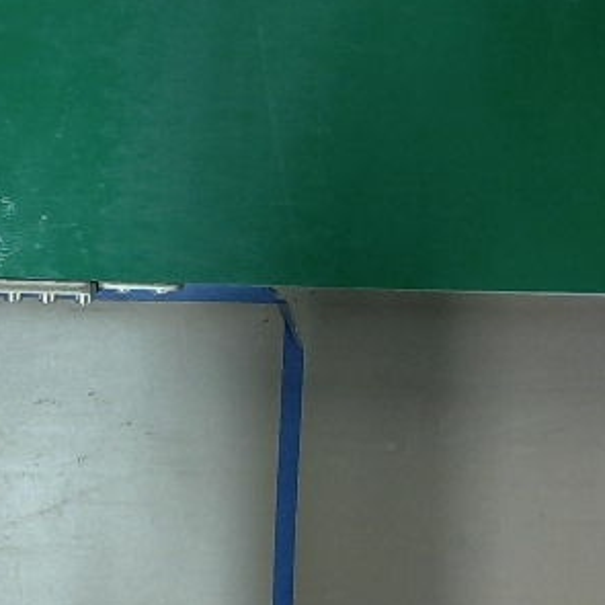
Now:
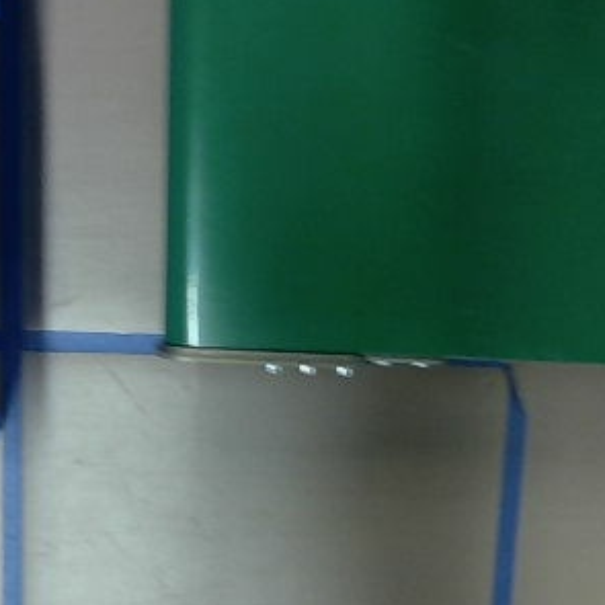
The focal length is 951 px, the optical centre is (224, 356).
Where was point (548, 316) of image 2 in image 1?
[277, 241]
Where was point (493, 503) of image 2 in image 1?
[271, 440]
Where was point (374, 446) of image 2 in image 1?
[151, 384]
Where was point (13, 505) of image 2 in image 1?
out of view
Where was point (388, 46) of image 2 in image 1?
out of view
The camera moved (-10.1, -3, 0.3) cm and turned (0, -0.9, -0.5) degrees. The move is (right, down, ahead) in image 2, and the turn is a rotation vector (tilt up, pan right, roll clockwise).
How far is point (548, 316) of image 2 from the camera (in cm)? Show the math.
Match in image 1: (277, 241)
Lens distortion: small
With the camera's turn undone = (277, 241) rotated by (0, 0.9, 0.5) degrees = (293, 241)
Parallax in x = 293 − 548 = -255 px
Pixels from centre = 293 − 224 = 69 px
Depth = (focal length × move right − pixels from centre × move ahead) ÷ parallax = (951 × (-10.1) − 69 × 0.3) ÷ (-255) = (-9605.1 − 20.7) ÷ (-255) = -9625.8 ÷ (-255) = 37.7 cm
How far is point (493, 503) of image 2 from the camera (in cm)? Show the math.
Match in image 1: (271, 440)
Lens distortion: small
With the camera's turn undone = (271, 440) rotated by (0, 0.9, 0.5) degrees = (285, 441)
Parallax in x = 285 − 493 = -208 px
Pixels from centre = 285 − 224 = 61 px
Depth = (focal length × move right − pixels from centre × move ahead) ÷ parallax = (951 × (-10.1) − 61 × 0.3) ÷ (-208) = (-9605.1 − 18.3) ÷ (-208) = -9623.4 ÷ (-208) = 46.3 cm
